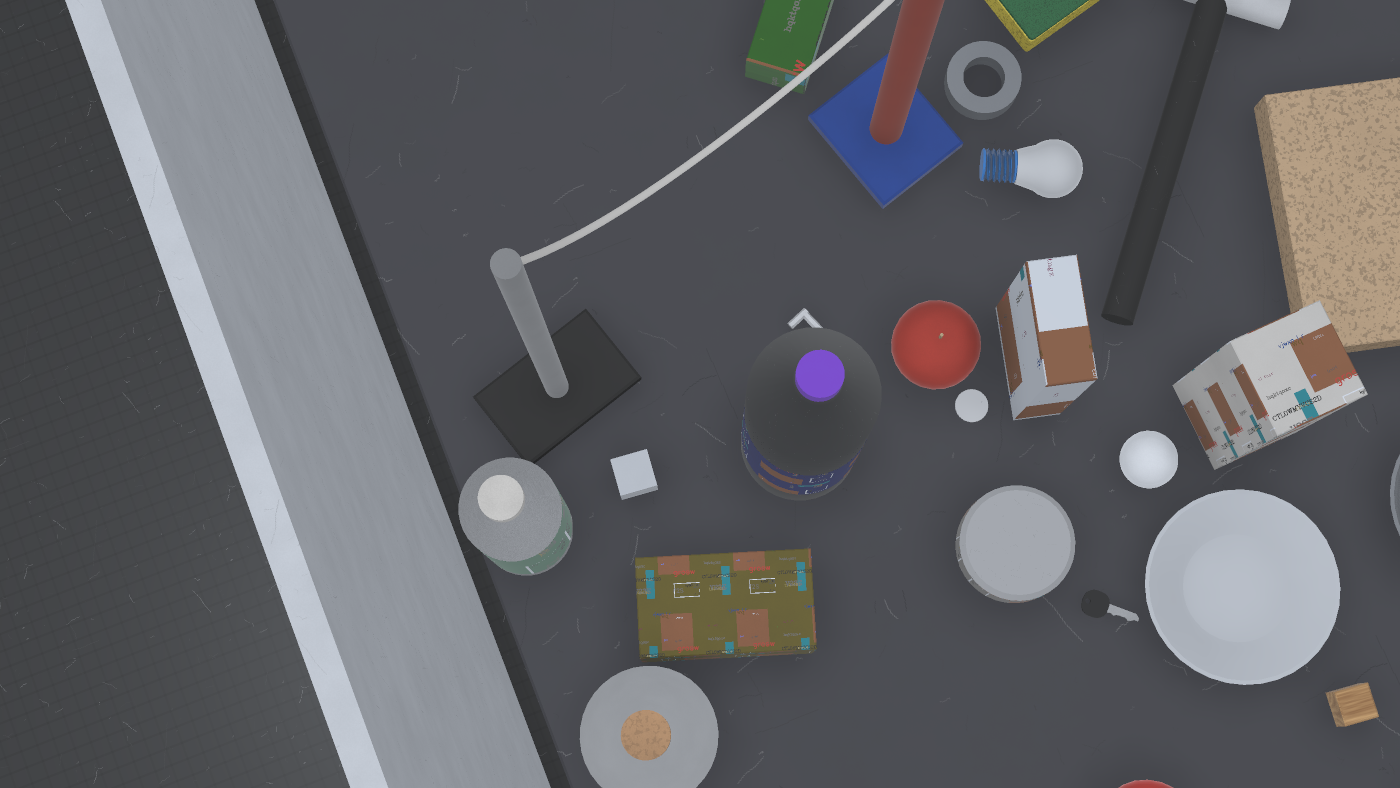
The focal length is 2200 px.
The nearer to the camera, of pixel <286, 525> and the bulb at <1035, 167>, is pixel <286, 525>.
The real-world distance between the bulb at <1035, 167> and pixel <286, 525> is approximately 0.7 metres.
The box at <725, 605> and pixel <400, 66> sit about 0.5 metres from each other.
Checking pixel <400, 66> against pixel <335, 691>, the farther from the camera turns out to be pixel <400, 66>.
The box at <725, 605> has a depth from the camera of 1.6 metres.
